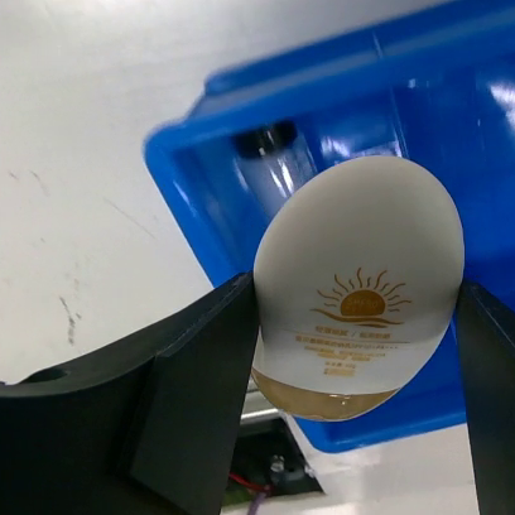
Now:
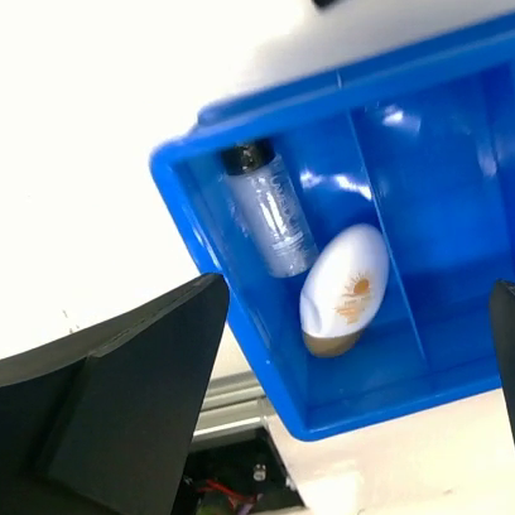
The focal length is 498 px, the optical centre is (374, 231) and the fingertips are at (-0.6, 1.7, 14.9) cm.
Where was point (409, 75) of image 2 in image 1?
[468, 40]
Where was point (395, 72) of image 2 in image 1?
[450, 37]
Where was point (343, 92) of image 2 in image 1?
[386, 62]
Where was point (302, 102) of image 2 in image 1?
[336, 76]
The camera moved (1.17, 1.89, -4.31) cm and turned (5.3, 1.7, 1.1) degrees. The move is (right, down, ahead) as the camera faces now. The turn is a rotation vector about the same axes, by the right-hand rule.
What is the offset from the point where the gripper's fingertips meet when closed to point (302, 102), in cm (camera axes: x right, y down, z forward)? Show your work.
Same point in image 1: (336, 76)
Lens distortion: small
With the camera's turn undone = (336, 76) rotated by (-5.3, -1.7, -1.1) degrees = (320, 126)
Disparity in y = 126 - 102 = 24 px
Pixels from centre = 126 - 231 = -105 px
Depth = (focal length × move down - pixels from centre × move ahead) / disparity = (498 × 1.89 - (-105) × (-4.31)) / 24 = (941.22 - 452.55) / 24 = 488.67 / 24 = 20.4 cm
Right of the camera = (x - centre x) × depth / focal length = (302 - 374) × 20.4 / 498 = -2.9 cm
Down from the camera = (y - centre y) × depth / focal length = (102 - 231) × 20.4 / 498 = -5.3 cm
Offset = (right, down, depth) - fingertips = (-2.9, -5.3, 20.4) - (-0.6, 1.7, 14.9) = (-2.3, -7.0, 5.5) cm
Between the fingers? no
